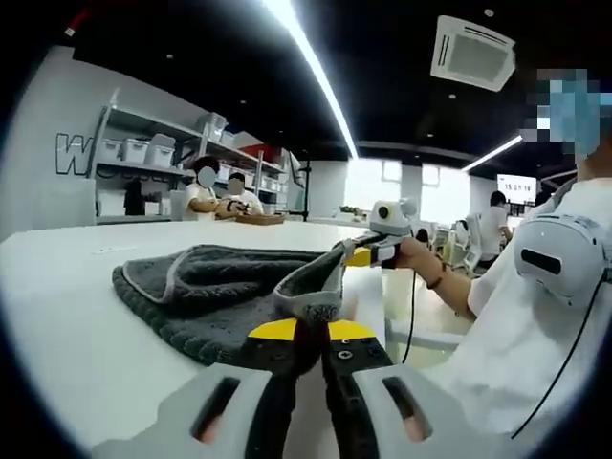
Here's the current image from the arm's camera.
In this image, the depth of the dark grey towel at x=210, y=296 is roughly 19 cm.
The distance from the camera to the spot at x=394, y=68 is 177 cm.
Subtracting the depth of the spot at x=204, y=362 from that of the spot at x=342, y=144 gives 489 cm.
A straight line from the dark grey towel at x=210, y=296 to the spot at x=394, y=68 would be 288 cm long.
The spot at x=247, y=150 sits 416 cm from the camera.
Measured from the camera, the spot at x=276, y=159 is 495 cm away.
